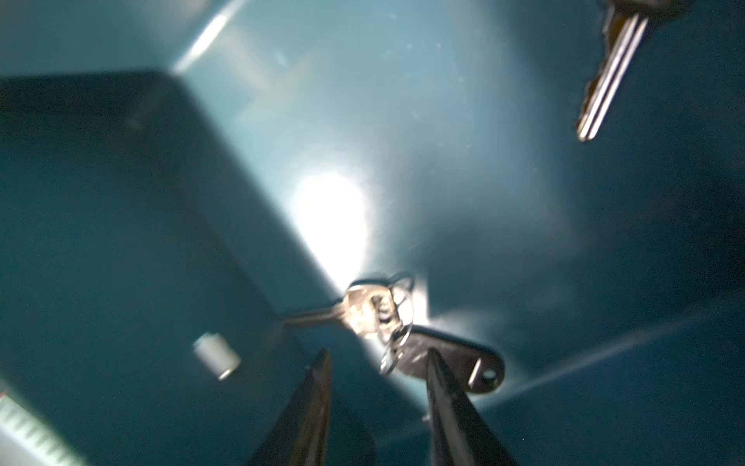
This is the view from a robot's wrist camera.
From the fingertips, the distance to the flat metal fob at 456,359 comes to 4.1 cm.
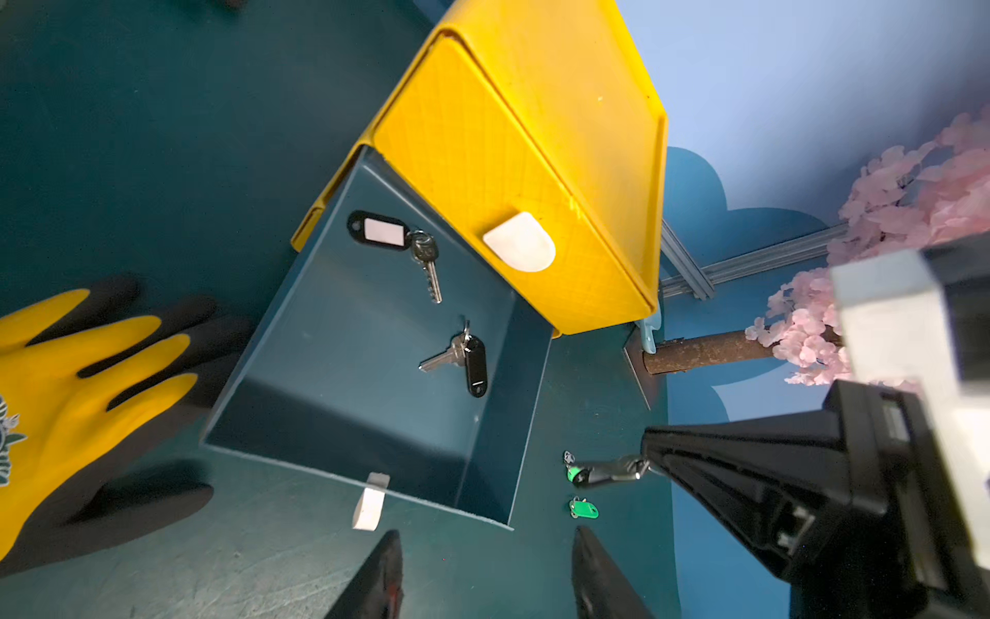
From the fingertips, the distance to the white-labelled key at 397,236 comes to 20.2 cm.
